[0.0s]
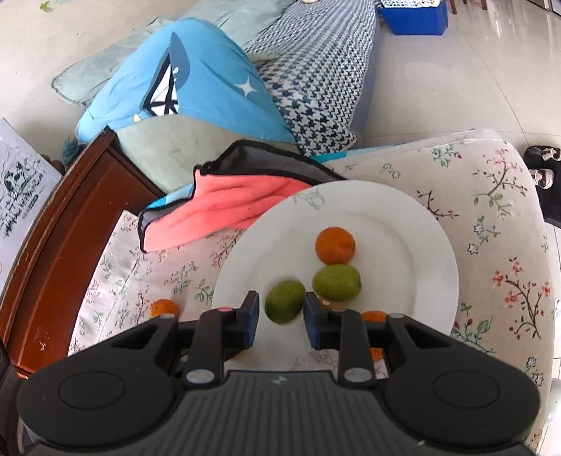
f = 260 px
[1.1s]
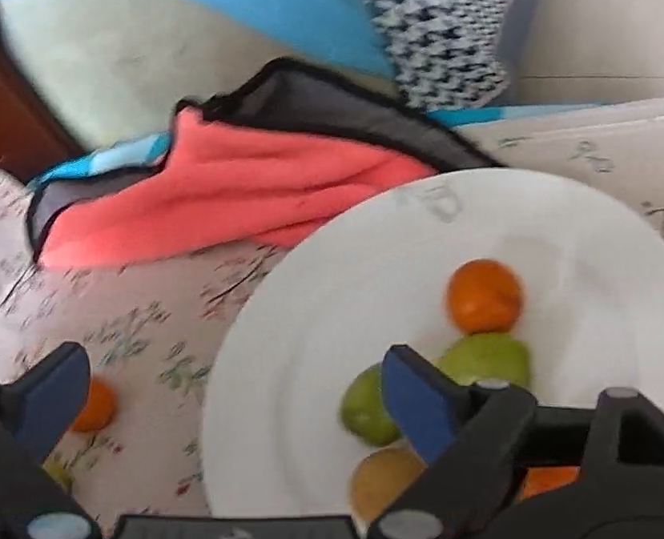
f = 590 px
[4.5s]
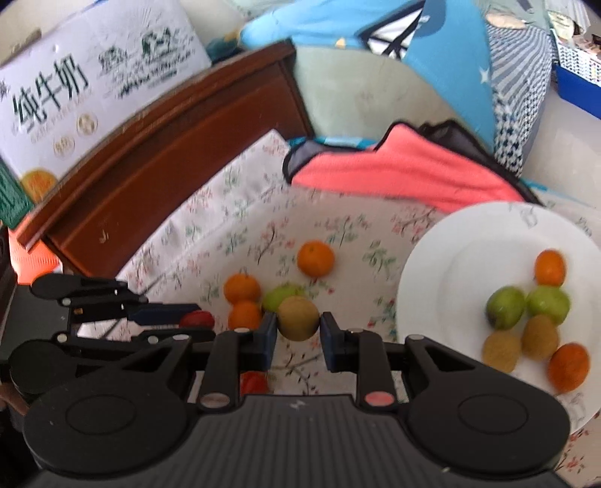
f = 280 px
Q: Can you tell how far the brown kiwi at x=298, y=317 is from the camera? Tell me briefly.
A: I'd estimate 14.0 cm.
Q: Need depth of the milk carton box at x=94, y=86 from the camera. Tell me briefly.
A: About 25.0 cm from the camera.
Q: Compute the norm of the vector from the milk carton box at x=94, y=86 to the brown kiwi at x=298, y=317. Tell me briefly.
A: ~38.6 cm
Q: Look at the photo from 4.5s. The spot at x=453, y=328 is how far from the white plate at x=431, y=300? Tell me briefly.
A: Approximately 2.7 cm.
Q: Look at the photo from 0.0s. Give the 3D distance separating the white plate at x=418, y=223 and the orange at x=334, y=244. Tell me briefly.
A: Estimated: 6.9 cm.
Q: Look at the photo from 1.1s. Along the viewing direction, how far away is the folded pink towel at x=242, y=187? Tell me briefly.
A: Roughly 32.7 cm from the viewpoint.
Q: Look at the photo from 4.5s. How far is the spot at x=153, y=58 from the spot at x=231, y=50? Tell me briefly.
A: They're about 22.4 cm apart.
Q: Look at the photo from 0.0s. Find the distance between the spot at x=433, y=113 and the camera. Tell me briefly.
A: It's 70.1 cm away.
